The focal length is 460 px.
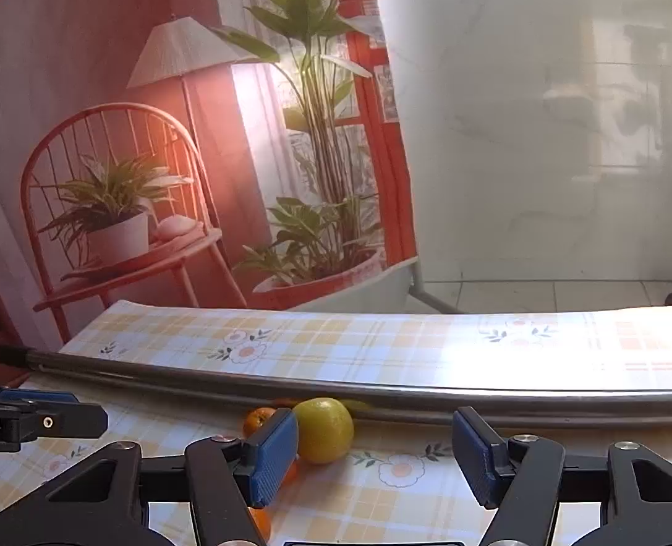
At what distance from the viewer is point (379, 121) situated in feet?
3.562

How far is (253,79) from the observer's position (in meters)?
0.934

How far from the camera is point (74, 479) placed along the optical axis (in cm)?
7.0

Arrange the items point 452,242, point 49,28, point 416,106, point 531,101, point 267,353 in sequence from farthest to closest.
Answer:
point 452,242 → point 416,106 → point 531,101 → point 49,28 → point 267,353

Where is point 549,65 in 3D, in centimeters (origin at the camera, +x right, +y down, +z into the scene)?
(56.5, -58.0, 107.5)

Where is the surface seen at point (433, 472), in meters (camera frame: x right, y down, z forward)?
(0.063, 0.130, 0.279)

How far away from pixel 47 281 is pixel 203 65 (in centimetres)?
56.4

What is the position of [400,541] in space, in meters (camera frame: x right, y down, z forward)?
(0.036, 0.155, 0.234)

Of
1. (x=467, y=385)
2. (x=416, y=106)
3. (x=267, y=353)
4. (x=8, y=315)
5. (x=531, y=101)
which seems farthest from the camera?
(x=416, y=106)

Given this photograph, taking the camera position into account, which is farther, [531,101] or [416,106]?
[416,106]

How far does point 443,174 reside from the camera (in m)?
1.311

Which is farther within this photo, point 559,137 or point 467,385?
point 559,137

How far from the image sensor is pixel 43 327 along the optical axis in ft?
2.918

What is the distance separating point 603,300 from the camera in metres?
1.205

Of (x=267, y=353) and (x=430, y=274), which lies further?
(x=430, y=274)

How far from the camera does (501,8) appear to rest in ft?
3.437

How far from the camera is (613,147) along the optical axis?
1.104 m

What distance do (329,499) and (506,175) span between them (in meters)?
1.178

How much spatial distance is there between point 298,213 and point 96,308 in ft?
1.692

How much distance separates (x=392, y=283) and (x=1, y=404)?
1132 millimetres

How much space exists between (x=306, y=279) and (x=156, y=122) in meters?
0.518

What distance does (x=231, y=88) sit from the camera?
3.020 ft

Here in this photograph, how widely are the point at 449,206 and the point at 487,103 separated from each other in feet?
1.094
